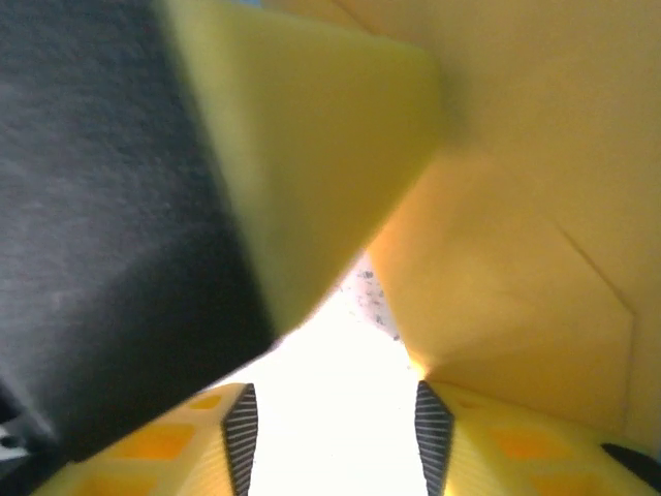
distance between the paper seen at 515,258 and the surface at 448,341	0.024m
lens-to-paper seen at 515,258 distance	0.069m
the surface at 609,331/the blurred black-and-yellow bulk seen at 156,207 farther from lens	the surface at 609,331
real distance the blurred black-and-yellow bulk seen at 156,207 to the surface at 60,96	0.012m
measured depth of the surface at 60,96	0.033m
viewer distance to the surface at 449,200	0.075m
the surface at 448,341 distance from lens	0.084m
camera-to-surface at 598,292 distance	0.061m
